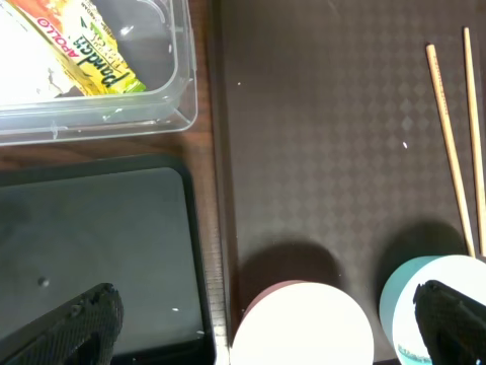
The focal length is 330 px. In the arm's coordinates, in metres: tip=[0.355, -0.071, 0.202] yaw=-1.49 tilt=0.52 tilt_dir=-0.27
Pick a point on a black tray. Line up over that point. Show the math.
Black tray: pixel (79, 226)
Spot straight below the gripper: (220, 226)
Gap right in the picture ≈ -0.118 m
Gap up in the picture ≈ 0.002 m
Picture right, in the arm's axes = (cos(yaw), sin(yaw)) = (cos(-1.49), sin(-1.49)) = (0.081, -0.997)
Picture up, in the arm's axes = (-sin(yaw), cos(yaw)) = (0.997, 0.081)
Move = gap right × picture right + gap up × picture up = -0.118 × (0.081, -0.997) + 0.002 × (0.997, 0.081) = (-0.008, 0.118) m
Goal = tip + move = (0.355, -0.071) + (-0.008, 0.118) = (0.347, 0.047) m
Distance to move = √((-0.008)² + 0.118²) = 0.118 m
Lined up before the move (within 0.02 m)? 0.118 ≥ 0.02, so no
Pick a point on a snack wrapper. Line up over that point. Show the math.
Snack wrapper: pixel (66, 20)
Spot straight below the gripper: (220, 226)
Gap right in the picture ≈ -0.118 m
Gap up in the picture ≈ 0.157 m
Picture right, in the arm's axes = (cos(yaw), sin(yaw)) = (cos(-1.49), sin(-1.49)) = (0.081, -0.997)
Picture up, in the arm's axes = (-sin(yaw), cos(yaw)) = (0.997, 0.081)
Move = gap right × picture right + gap up × picture up = -0.118 × (0.081, -0.997) + 0.157 × (0.997, 0.081) = (0.147, 0.130) m
Goal = tip + move = (0.355, -0.071) + (0.147, 0.130) = (0.502, 0.059) m
Distance to move = √(0.147² + 0.130²) = 0.196 m
Lined up before the move (within 0.02 m)? 0.196 ≥ 0.02, so no
